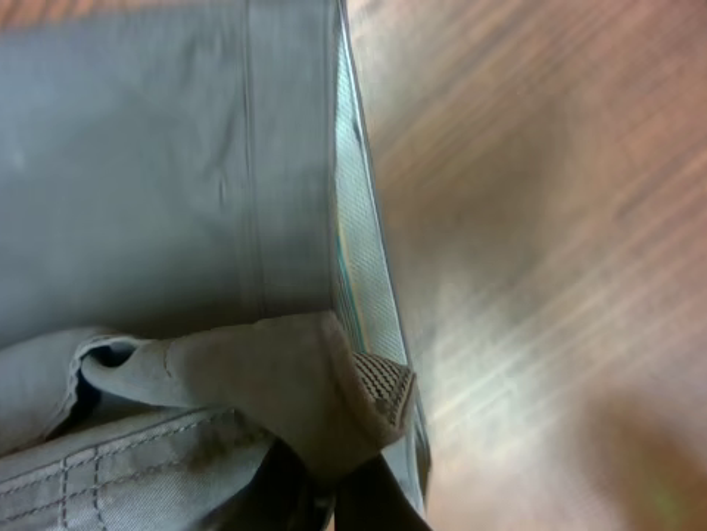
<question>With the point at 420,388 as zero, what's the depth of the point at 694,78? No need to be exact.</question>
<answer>I'd say -5 centimetres.</answer>
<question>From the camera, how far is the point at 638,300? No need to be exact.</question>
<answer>About 23 centimetres from the camera.</answer>
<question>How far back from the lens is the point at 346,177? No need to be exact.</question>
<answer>Around 22 centimetres.</answer>
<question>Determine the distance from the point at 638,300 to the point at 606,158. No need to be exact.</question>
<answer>Close to 7 centimetres.</answer>
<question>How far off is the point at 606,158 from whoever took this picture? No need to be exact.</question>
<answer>The point at 606,158 sits about 21 centimetres away.</answer>
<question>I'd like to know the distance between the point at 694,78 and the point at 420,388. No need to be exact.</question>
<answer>Close to 18 centimetres.</answer>
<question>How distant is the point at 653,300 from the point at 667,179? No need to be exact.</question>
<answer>Just about 6 centimetres.</answer>
